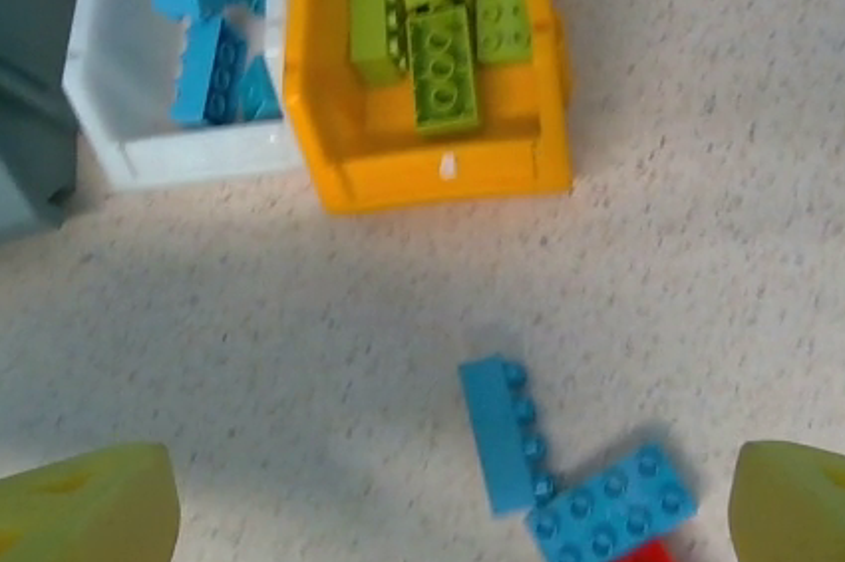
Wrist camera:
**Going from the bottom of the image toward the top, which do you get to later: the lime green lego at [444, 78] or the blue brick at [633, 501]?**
the lime green lego

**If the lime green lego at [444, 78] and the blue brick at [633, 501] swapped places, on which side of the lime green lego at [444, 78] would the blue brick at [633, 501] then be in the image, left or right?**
left

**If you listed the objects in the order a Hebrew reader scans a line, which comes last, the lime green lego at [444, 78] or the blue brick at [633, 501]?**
the lime green lego

